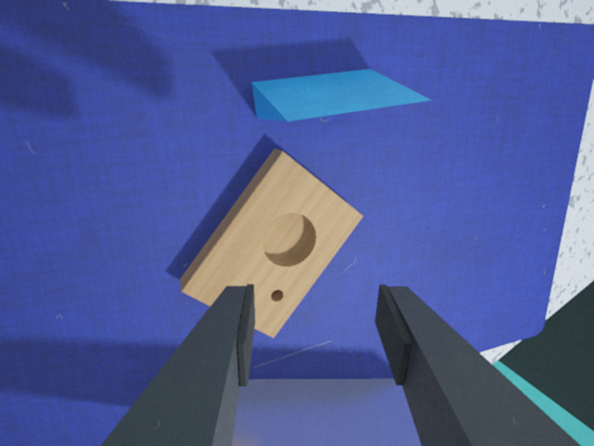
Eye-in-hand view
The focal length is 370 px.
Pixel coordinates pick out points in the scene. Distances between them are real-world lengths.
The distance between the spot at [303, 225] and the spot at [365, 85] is 9.3 cm.
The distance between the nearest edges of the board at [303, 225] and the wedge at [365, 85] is 1.9 cm.
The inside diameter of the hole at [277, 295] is 0.9 cm.
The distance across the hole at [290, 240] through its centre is 3.6 cm.
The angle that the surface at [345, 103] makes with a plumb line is 19°.
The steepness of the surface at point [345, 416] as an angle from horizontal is 90°.
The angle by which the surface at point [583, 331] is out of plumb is 0°.
